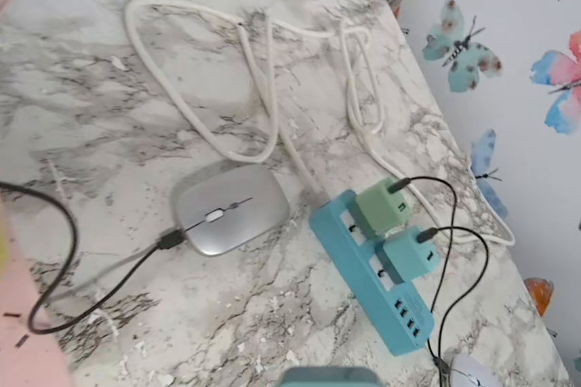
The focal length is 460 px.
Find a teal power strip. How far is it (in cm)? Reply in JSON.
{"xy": [393, 306], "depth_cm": 43.5}
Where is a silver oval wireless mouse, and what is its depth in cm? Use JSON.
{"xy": [226, 209], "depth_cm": 35.7}
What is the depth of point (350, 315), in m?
0.44
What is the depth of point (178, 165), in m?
0.37
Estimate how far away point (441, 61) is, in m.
0.81
